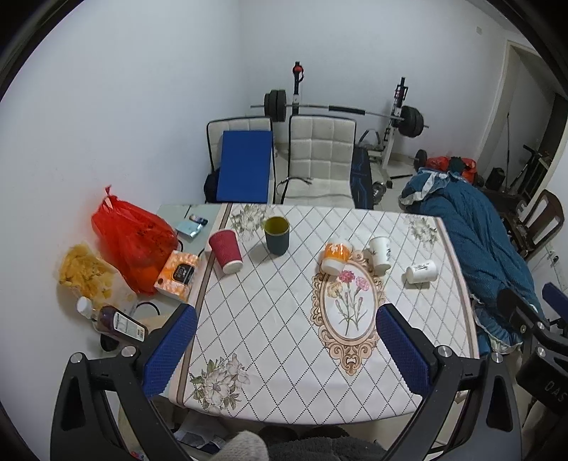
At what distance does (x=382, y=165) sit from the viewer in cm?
211.6

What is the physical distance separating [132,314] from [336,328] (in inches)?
23.32

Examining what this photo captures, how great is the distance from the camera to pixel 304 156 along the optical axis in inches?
49.34

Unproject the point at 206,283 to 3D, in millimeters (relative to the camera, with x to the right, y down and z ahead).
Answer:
(-227, 125, 590)

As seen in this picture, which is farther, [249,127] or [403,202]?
[403,202]

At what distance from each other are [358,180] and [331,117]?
78.2 centimetres

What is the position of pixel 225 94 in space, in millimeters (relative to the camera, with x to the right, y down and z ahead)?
(-428, -1041, 1264)

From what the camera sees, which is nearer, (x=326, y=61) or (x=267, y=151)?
(x=267, y=151)

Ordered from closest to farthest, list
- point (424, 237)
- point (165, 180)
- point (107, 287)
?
point (107, 287), point (424, 237), point (165, 180)

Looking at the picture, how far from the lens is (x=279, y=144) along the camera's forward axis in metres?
2.238

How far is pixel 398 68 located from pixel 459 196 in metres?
1.358

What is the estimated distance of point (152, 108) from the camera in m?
0.608

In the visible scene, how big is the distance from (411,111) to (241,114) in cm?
154.6

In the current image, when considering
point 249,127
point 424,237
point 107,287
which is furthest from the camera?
point 249,127

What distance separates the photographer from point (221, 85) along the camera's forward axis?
1155mm

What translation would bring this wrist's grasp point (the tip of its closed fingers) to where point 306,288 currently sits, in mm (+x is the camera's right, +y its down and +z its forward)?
(57, 97, 449)

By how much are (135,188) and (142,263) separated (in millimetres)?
302

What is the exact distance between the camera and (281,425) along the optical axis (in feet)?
1.197

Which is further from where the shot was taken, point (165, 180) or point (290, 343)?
point (165, 180)

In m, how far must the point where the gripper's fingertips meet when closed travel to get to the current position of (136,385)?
0.098

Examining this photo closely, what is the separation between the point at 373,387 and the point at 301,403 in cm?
17.5

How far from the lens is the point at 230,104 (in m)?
1.393

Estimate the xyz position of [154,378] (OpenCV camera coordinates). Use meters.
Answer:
(-0.054, 0.057, 0.064)

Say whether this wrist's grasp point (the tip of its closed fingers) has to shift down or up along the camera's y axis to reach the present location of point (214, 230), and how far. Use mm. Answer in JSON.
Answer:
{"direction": "up", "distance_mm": 68}

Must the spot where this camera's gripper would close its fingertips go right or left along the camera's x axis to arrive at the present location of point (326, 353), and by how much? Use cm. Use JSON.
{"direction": "right", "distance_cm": 9.8}

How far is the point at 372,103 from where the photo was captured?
1774mm

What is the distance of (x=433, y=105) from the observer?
162.1 centimetres
